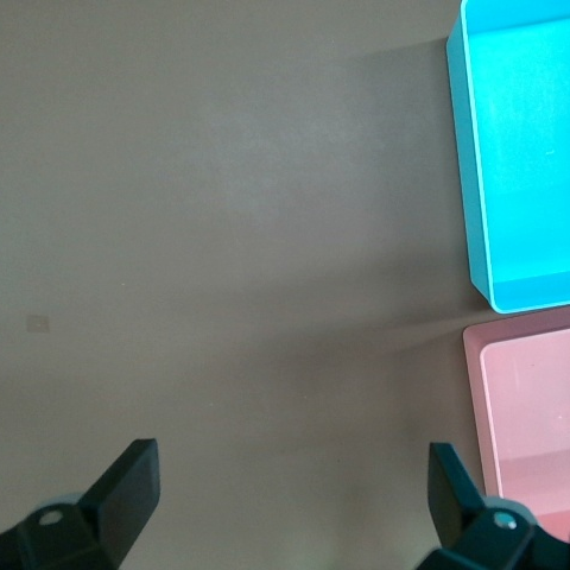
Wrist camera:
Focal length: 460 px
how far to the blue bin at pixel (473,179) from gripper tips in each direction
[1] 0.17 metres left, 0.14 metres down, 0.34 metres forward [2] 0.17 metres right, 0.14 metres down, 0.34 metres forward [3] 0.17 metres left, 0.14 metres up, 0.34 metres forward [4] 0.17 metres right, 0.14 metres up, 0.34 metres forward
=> 4
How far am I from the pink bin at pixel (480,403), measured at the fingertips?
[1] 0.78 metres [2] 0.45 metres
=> 2
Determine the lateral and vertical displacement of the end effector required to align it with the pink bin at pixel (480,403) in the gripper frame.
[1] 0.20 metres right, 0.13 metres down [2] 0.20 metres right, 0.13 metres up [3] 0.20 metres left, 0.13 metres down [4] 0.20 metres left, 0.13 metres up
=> 1
